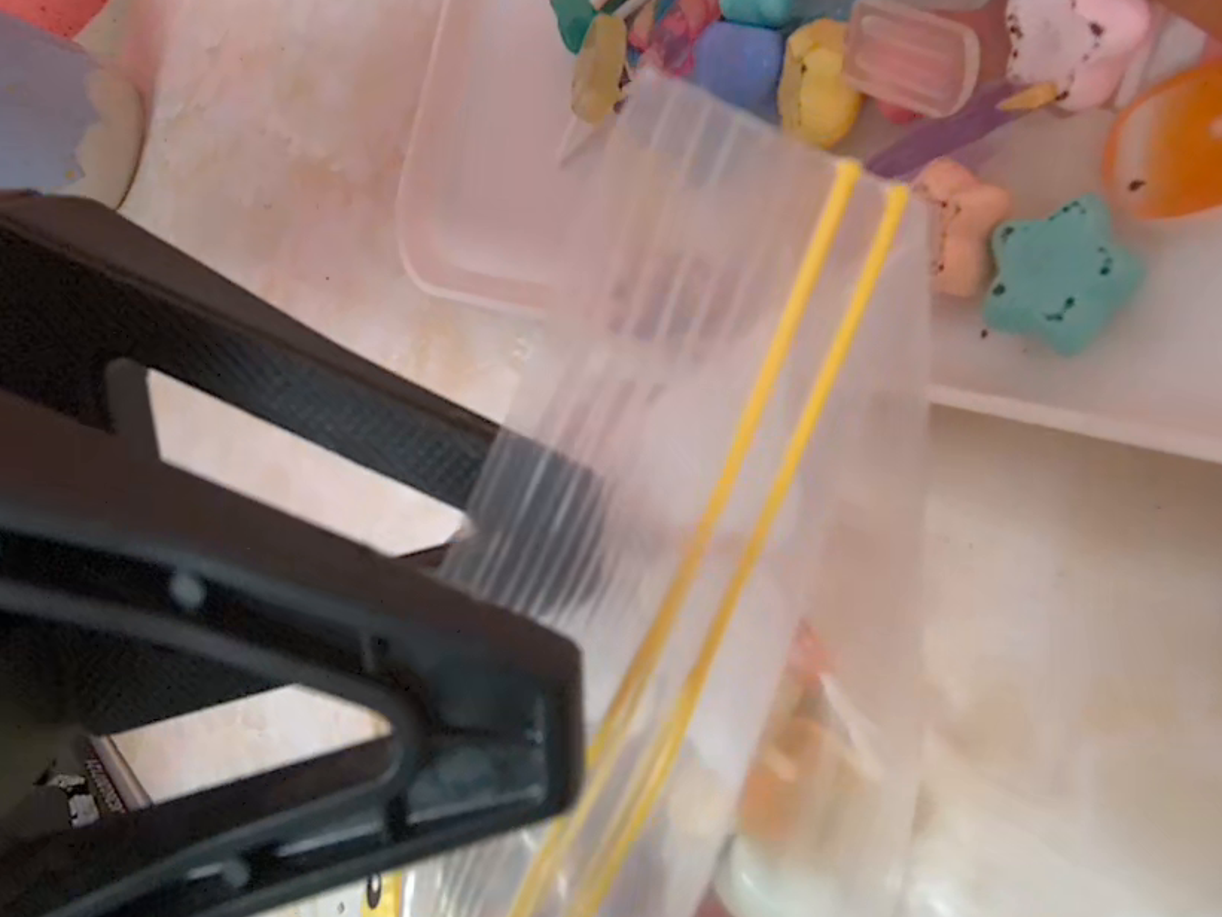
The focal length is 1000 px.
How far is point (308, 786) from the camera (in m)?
0.086
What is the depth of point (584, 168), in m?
0.268
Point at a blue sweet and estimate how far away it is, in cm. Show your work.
Pixel: (1069, 280)
Opposite edges: (1018, 223), (1092, 338)
Size in pixels = sqrt((1092 - 1018)^2 + (338 - 223)^2) = 137 px
Real size: about 2.1 cm
Distance from the camera = focal length * real size / size in pixels = 1000 * 2.1 / 137 = 15.3 cm
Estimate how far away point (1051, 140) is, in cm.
17.0
